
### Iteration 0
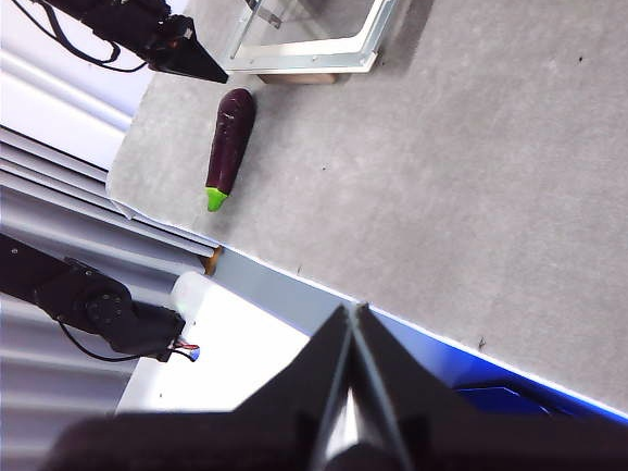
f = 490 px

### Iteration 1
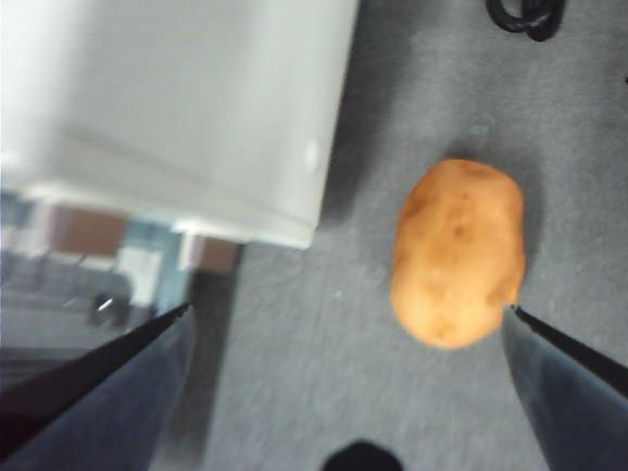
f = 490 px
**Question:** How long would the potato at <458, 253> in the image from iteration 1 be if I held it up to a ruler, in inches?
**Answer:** 3.6 inches

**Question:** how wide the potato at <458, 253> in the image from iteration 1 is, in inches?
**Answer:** 2.5 inches

